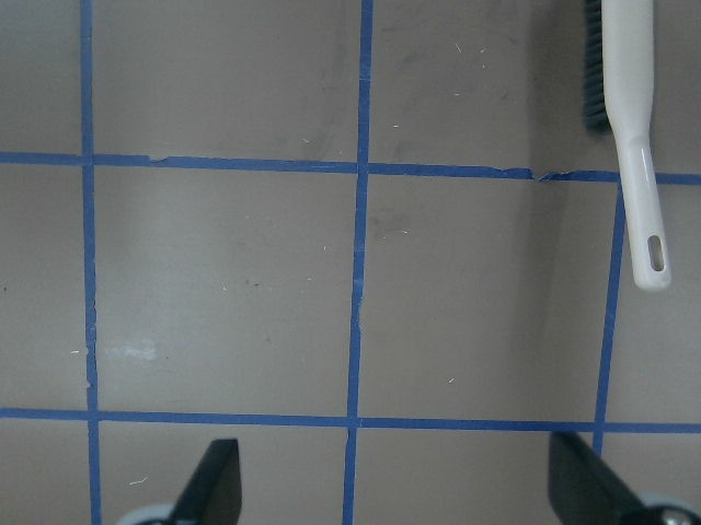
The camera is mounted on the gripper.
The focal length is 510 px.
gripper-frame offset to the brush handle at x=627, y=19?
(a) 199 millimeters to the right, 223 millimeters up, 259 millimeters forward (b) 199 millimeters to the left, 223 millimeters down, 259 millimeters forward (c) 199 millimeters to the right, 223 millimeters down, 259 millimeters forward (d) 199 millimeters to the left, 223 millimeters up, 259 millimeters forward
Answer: (a)
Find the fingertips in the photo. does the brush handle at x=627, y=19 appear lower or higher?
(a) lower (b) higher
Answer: (b)
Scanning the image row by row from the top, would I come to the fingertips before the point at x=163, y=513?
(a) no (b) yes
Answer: (b)
